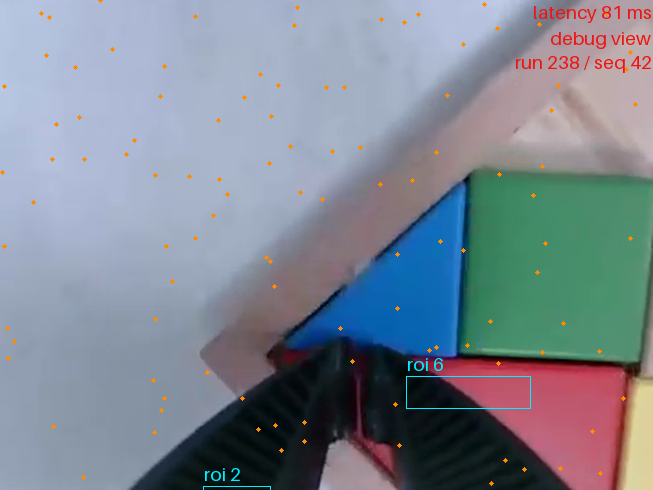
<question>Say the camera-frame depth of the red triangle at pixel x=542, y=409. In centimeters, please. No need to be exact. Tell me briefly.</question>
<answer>Approximately 12 cm.</answer>
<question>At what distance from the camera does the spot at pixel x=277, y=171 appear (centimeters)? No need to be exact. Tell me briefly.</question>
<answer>About 13 cm.</answer>
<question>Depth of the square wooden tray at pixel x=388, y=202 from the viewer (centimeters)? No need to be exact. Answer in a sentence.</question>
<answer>It's roughly 12 cm from the lens.</answer>
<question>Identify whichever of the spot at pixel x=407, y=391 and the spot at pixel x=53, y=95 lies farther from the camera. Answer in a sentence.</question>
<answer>The spot at pixel x=53, y=95, it's more distant.</answer>
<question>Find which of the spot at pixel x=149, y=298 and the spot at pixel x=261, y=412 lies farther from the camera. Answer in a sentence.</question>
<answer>The spot at pixel x=149, y=298 is further away.</answer>
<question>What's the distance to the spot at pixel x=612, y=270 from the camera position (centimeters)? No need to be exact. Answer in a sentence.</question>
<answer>It's about 11 cm away.</answer>
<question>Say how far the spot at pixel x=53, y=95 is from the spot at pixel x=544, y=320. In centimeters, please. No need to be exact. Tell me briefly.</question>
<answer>10 cm or so.</answer>
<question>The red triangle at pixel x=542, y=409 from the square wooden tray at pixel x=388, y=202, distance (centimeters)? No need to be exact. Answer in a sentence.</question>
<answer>The distance is about 5 cm.</answer>
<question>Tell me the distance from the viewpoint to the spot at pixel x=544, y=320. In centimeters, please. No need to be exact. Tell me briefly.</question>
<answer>About 11 cm.</answer>
